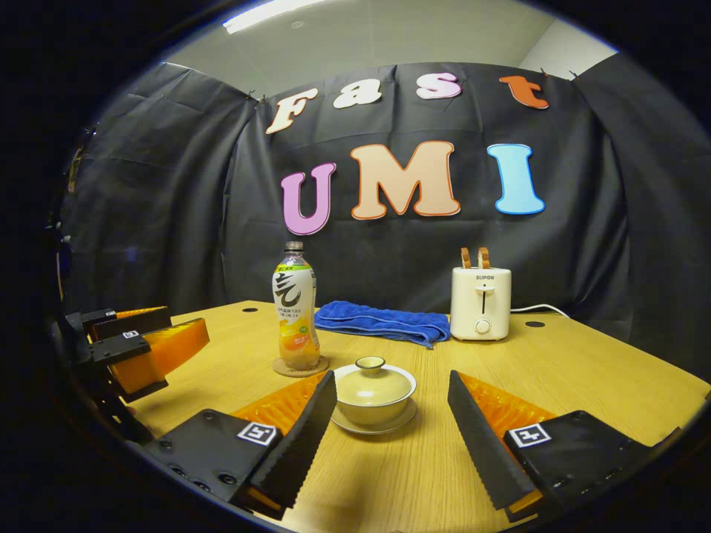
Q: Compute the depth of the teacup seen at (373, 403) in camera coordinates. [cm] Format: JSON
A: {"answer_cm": 16.6}
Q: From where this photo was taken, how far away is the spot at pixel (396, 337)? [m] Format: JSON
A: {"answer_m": 0.467}
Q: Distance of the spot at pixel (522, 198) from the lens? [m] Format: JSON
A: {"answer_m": 0.612}
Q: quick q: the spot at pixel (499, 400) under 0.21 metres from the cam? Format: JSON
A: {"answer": true}
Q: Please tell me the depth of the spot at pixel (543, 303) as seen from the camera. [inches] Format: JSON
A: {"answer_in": 21.8}
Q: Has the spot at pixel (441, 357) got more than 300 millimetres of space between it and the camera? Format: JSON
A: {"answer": true}
